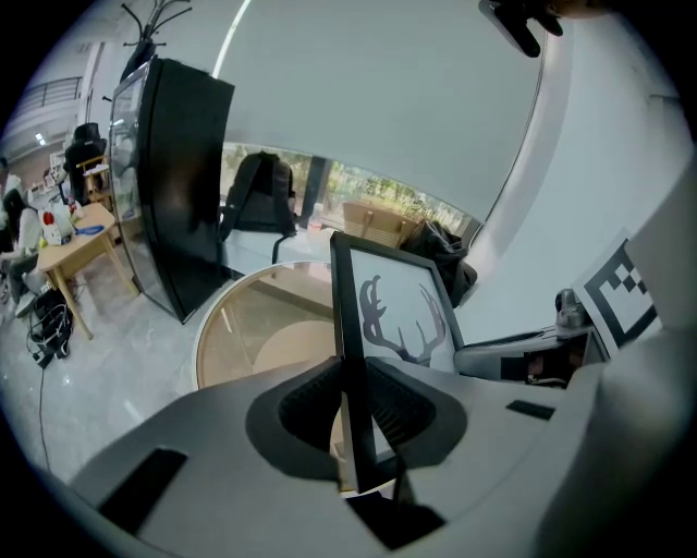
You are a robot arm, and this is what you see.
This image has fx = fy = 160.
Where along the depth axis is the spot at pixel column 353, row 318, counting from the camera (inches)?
About 4.9 in.

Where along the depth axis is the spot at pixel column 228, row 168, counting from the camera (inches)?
About 40.9 in.

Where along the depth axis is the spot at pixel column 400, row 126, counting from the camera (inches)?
About 21.1 in.

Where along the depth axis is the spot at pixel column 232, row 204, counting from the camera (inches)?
About 23.2 in.

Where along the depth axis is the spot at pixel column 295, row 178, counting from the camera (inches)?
About 31.4 in.

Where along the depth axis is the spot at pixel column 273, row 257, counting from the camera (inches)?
About 28.9 in.

